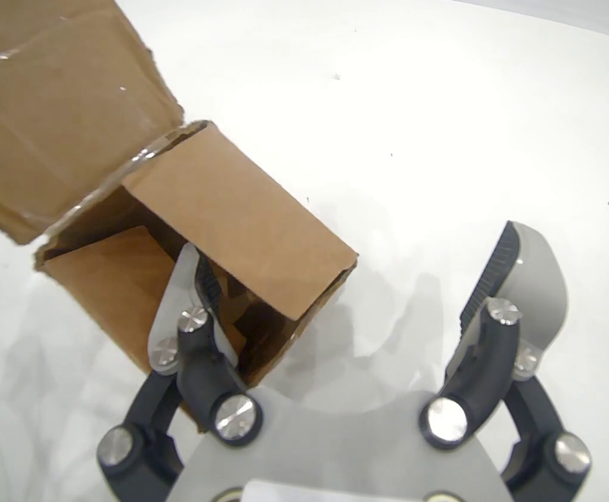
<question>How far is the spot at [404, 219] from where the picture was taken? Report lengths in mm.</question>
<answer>199 millimetres or so.</answer>
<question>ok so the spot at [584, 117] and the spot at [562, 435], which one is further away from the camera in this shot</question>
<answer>The farther one is the spot at [584, 117].</answer>
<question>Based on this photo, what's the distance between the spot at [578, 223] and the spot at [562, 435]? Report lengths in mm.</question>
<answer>I'd say 191 millimetres.</answer>
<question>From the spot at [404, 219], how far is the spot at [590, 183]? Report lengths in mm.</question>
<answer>Around 154 millimetres.</answer>
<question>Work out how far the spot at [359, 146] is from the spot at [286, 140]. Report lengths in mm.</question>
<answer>Somewhere around 60 millimetres.</answer>
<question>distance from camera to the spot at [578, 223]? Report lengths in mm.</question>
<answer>Around 184 millimetres.</answer>
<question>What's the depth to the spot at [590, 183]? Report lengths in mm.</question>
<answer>Estimated at 195 millimetres.</answer>
